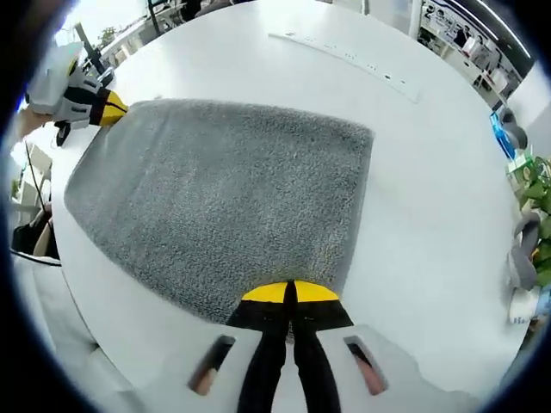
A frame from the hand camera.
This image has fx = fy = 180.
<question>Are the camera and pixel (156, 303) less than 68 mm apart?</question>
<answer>no</answer>
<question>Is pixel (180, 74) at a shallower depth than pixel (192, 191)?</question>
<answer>no</answer>
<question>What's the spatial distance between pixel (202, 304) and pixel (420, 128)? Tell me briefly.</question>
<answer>Straight-line distance, pixel (202, 304) to pixel (420, 128): 303 mm.</answer>
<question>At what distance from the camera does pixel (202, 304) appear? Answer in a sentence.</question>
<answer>Measured from the camera, pixel (202, 304) is 109 mm away.</answer>
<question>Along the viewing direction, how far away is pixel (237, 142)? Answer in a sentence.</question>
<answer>The distance between the camera and pixel (237, 142) comes out to 146 mm.</answer>
